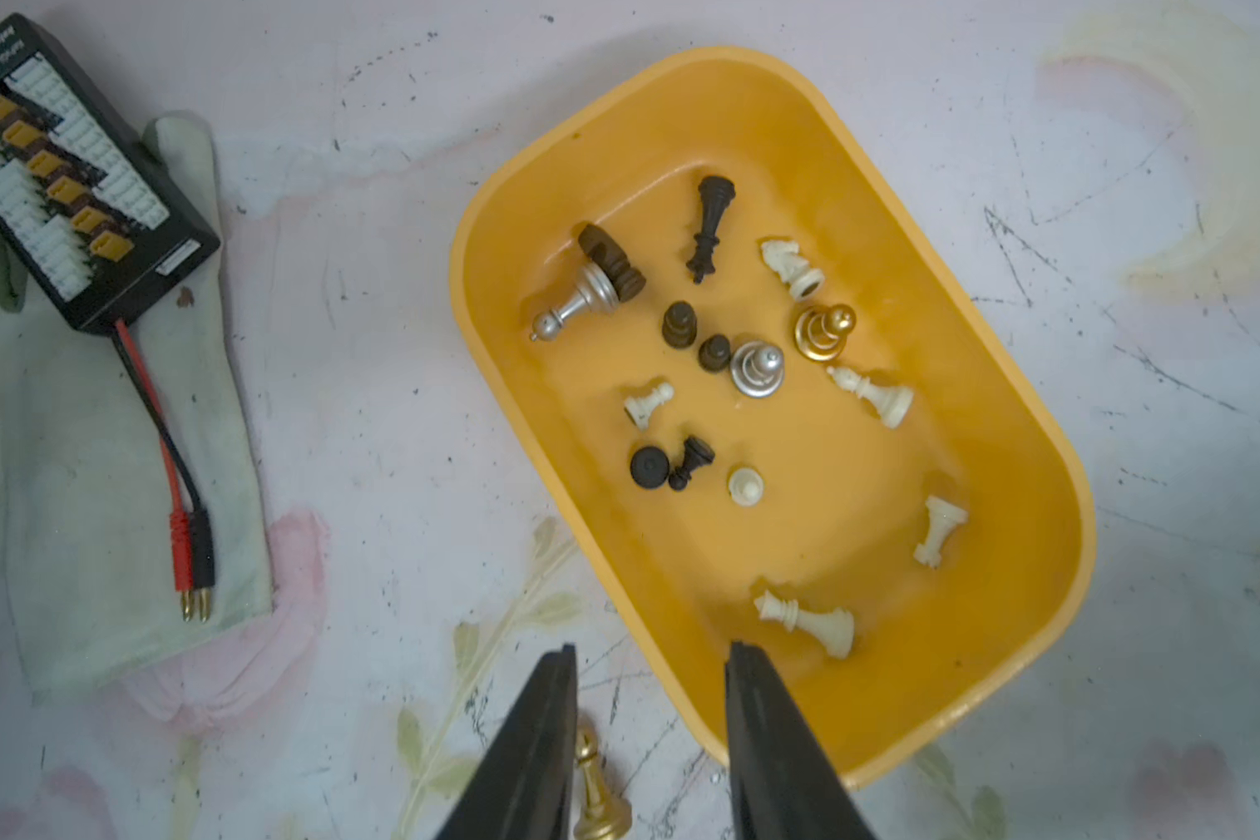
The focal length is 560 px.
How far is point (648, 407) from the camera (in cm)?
25.6
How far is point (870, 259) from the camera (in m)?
0.238
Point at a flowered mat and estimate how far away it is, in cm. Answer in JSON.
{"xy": [1250, 484], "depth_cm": 25.9}
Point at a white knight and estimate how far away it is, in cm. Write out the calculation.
Pixel: (790, 270)
Edges: (772, 239), (814, 293)
Span in the image = sqrt((814 - 772)^2 + (293 - 239)^2) = 68 px
True span: about 3.3 cm
Distance from the camera = focal length * true span / span in the image = 560 * 3.3 / 68 = 27.2 cm
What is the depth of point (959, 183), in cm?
28.1
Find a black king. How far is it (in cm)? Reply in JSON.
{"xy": [711, 226], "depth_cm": 26.4}
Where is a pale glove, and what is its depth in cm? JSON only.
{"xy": [81, 440], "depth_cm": 25.5}
